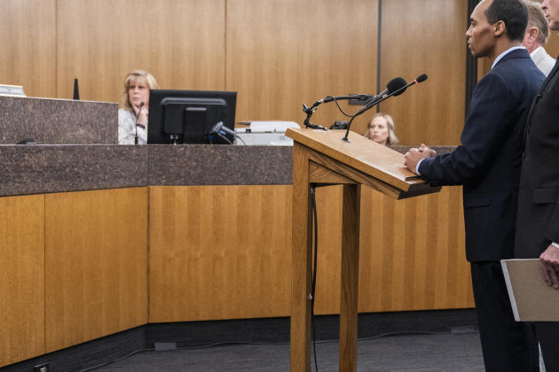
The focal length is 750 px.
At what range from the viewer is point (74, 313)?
11.2 feet

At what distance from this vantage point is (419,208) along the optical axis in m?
4.38

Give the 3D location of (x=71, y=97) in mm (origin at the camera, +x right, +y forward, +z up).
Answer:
(-1848, 6559, 786)

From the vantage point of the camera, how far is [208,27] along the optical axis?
689cm

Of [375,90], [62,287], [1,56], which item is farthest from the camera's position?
[375,90]

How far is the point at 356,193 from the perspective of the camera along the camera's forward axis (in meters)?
2.91

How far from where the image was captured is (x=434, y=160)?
8.10 ft

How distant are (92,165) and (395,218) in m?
1.78

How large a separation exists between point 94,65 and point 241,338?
344cm

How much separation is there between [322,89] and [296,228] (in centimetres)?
489

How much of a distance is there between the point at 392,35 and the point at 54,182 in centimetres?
497

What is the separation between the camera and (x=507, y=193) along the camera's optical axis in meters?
2.49

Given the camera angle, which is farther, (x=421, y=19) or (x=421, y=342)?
(x=421, y=19)

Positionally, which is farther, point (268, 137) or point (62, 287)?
point (268, 137)

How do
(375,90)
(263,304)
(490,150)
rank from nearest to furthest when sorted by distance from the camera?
(490,150)
(263,304)
(375,90)

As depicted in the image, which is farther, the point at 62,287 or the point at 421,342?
the point at 421,342

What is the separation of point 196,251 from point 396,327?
1307 mm

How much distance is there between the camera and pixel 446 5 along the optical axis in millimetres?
7670

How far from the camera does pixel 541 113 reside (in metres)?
2.22

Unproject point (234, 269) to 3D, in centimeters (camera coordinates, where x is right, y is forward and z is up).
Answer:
(-24, 404, -45)

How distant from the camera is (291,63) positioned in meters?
7.16

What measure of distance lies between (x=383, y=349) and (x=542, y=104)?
87.1 inches

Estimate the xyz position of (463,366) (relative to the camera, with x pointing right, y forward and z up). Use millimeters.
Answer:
(922, 3825, -908)
